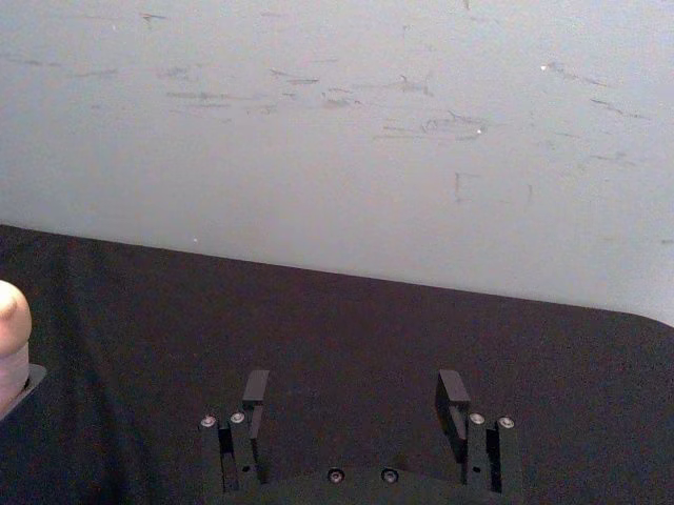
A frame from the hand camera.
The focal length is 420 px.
1. camera to the point at [582, 112] distance pls
a. 32.1 cm b. 55.2 cm
a. 32.1 cm
2. Range to the point at [526, 194]?
a. 18.8 cm b. 35.9 cm
b. 35.9 cm
3. Measured from the camera, is the point at [633, 306] farther than the point at [634, 84]?
a. Yes b. No
a. Yes
4. Determine whether the point at [325, 443] is positioned farther from the camera than the point at [153, 237].
a. Yes b. No
b. No
